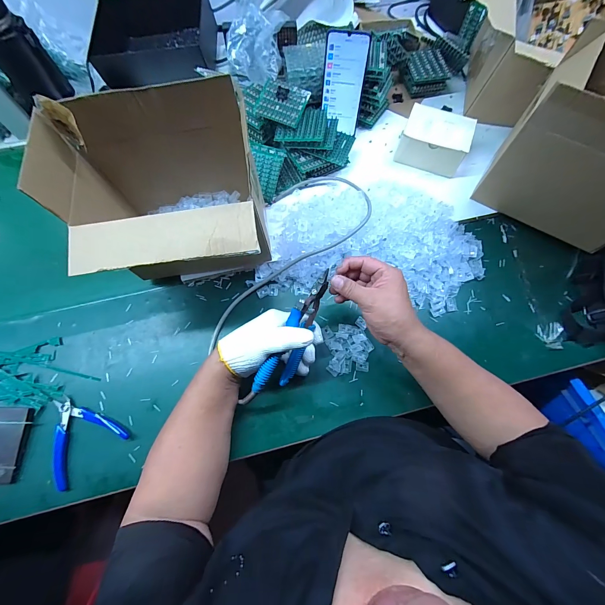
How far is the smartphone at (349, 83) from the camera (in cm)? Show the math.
Opposite edges: (354, 31), (337, 131)
Actual size across the view ≈ 19.0 cm
Size in pixels = √((354 - 337)² + (131 - 31)²) = 101 px
Focal length ≈ 290 px
Depth = focal length · actual size / size in pixels = 290 · 19.0 / 101 = 54.6 cm
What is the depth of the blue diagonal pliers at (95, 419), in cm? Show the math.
Opposite edges: (66, 398), (66, 491)
Actual size across the view ≈ 13.8 cm
Size in pixels = 491 - 398 = 93 px
Depth = focal length · actual size / size in pixels = 290 · 13.8 / 93 = 43.0 cm
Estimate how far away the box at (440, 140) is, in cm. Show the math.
Opposite edges: (403, 130), (469, 151)
Actual size across the view ≈ 13.4 cm
Size in pixels = √((469 - 403)² + (151 - 130)²) = 69 px
Depth = focal length · actual size / size in pixels = 290 · 13.4 / 69 = 56.3 cm
